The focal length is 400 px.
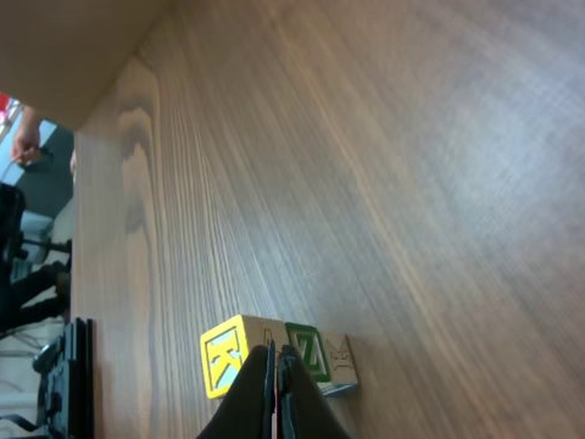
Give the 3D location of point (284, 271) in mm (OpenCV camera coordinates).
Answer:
(-6, 37, 287)

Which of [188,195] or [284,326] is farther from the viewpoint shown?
[188,195]

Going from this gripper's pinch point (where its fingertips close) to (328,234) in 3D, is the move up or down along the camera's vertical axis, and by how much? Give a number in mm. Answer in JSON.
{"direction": "up", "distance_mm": 24}

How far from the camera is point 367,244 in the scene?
0.823ft

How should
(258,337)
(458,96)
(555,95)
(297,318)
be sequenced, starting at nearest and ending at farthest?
(258,337) → (555,95) → (458,96) → (297,318)

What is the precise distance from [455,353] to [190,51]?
451 mm

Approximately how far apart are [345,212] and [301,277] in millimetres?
54

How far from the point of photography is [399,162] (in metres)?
0.254

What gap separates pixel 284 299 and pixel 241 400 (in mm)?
216

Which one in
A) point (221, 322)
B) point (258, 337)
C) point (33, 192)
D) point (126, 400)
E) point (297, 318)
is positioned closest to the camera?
point (258, 337)

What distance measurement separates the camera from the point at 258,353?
0.086 metres

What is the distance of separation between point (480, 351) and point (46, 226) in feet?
8.720

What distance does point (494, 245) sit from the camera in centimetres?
20.5

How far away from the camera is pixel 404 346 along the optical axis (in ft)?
0.716

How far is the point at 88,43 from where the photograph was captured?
589mm

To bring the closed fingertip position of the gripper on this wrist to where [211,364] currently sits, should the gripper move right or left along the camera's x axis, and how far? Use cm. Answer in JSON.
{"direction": "left", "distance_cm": 3.3}

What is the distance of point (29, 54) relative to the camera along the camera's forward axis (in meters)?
0.576

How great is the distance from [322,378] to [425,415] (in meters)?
0.055

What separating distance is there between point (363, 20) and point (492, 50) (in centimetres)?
11.4

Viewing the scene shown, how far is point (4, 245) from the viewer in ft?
6.009

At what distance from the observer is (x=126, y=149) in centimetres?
52.9

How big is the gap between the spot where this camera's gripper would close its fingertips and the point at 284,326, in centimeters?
10.0

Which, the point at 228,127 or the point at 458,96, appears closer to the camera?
the point at 458,96

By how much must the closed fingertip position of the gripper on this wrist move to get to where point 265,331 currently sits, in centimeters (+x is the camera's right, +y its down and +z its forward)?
(-0.8, 1.6, 8.6)

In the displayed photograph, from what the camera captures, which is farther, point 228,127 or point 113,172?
point 113,172

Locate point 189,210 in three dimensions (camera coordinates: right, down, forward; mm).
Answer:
(-102, -9, 387)

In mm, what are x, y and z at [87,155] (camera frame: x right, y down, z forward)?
(-334, -104, 625)
